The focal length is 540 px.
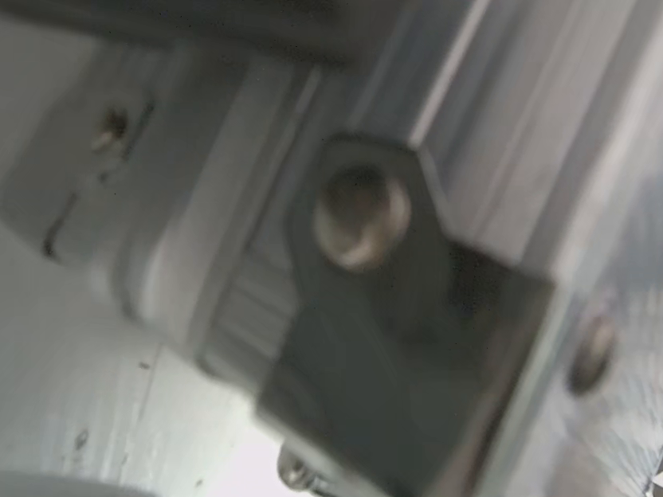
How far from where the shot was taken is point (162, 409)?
96 mm

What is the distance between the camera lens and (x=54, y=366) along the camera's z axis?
77 mm

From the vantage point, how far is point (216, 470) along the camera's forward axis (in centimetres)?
11.3

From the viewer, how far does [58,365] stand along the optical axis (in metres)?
0.08

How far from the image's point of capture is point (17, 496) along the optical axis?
7.9 cm
